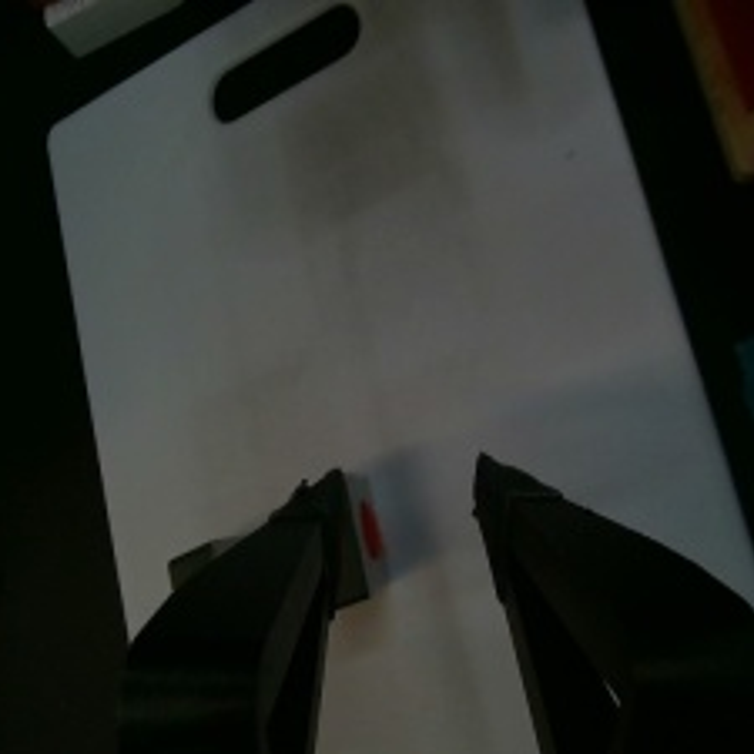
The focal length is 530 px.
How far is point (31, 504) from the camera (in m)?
0.27
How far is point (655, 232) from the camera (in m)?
0.21
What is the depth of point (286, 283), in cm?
24.3
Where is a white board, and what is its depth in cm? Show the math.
Pixel: (390, 303)
Endpoints: (111, 519), (684, 342)
Apparent size = √((684 − 111)² + (519 − 342)²) = 600 px
Physical size ≈ 26.3 cm
Depth = focal length × physical size ÷ apparent size = 530 × 26.3 ÷ 600 = 23.2 cm
